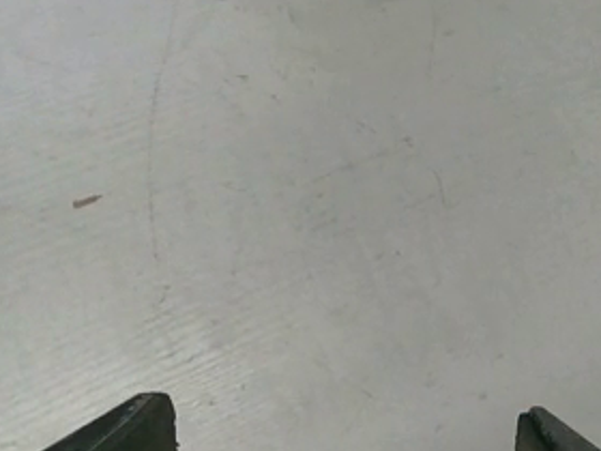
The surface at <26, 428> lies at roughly 35.0 centimeters from the camera.
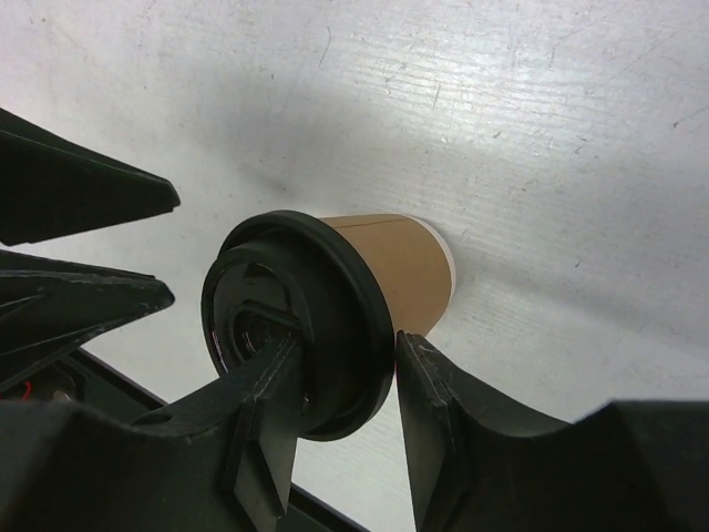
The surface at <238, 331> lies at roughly 15.3 centimeters from the camera.
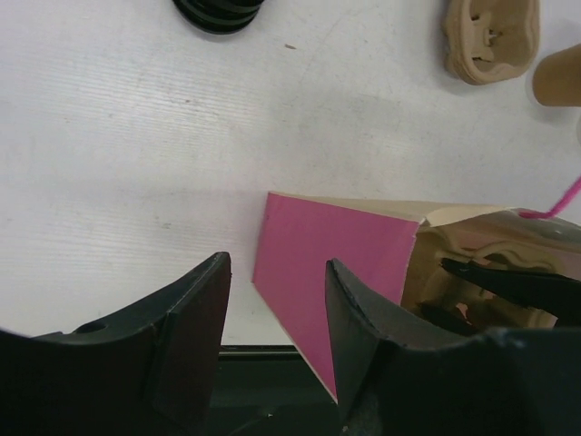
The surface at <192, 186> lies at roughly 37.9 centimeters from the camera.
